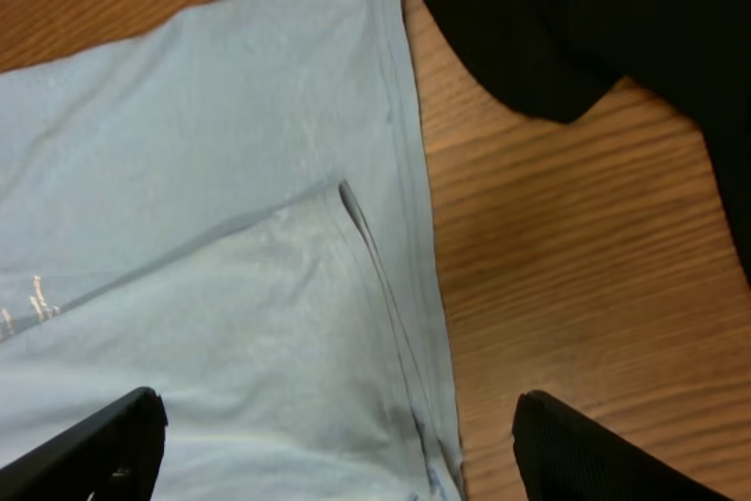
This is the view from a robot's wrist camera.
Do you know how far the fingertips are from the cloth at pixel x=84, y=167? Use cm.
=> 25.7 cm
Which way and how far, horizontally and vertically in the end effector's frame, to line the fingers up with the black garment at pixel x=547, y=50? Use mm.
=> Right 95 mm, up 68 mm
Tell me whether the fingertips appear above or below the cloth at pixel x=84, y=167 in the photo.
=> Below
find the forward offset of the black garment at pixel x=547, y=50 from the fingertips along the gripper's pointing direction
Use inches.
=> 6.0 in
